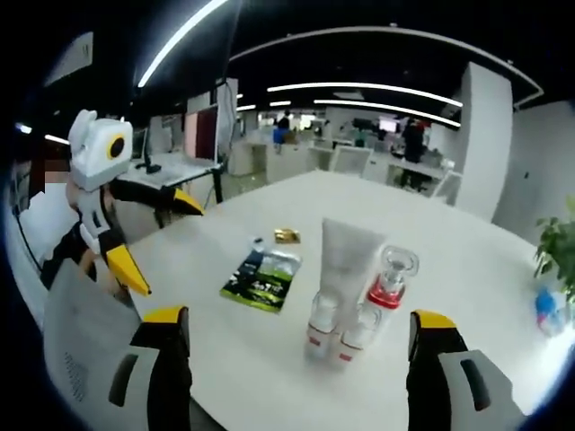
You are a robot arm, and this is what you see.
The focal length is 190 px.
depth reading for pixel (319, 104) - 13.7 ft.
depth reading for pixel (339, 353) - 0.6 ft.
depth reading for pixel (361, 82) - 10.8 ft.
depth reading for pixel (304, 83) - 12.5 ft.
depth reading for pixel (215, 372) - 0.6 ft.
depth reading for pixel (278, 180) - 9.9 ft.
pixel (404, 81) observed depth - 9.0 ft.
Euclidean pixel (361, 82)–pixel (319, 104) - 4.2 ft.
